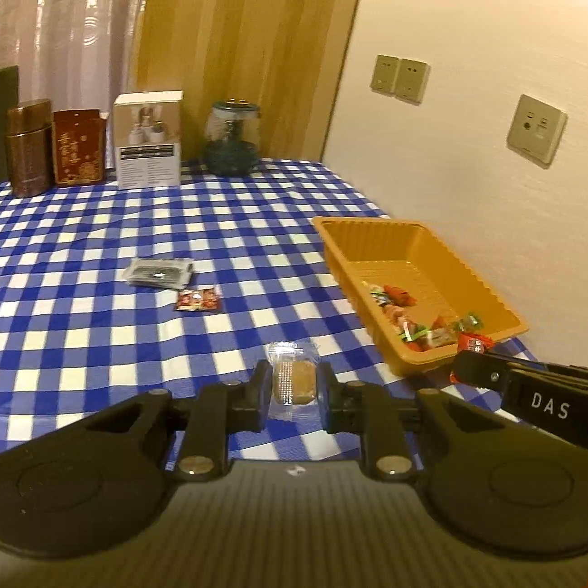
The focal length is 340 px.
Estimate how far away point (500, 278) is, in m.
0.465
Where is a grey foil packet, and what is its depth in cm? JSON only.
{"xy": [159, 273], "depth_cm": 39.7}
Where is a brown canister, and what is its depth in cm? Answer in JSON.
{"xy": [28, 147], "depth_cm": 47.2}
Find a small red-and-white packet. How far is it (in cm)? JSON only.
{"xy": [197, 299], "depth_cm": 38.5}
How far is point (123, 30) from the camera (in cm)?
101.6
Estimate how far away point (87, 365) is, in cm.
29.0
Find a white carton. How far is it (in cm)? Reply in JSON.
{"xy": [149, 139], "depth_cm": 56.3}
